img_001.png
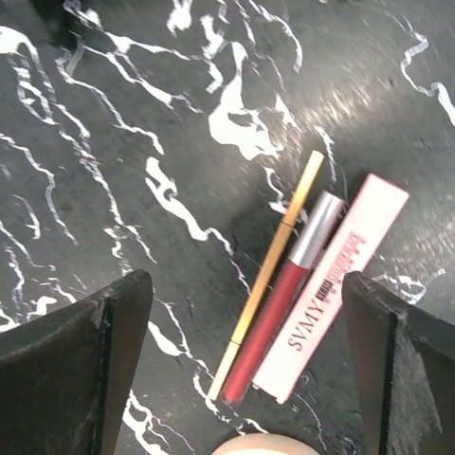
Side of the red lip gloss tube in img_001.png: right.
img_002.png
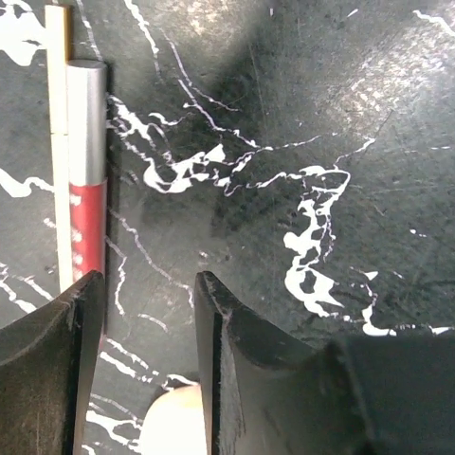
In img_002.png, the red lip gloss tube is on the left.
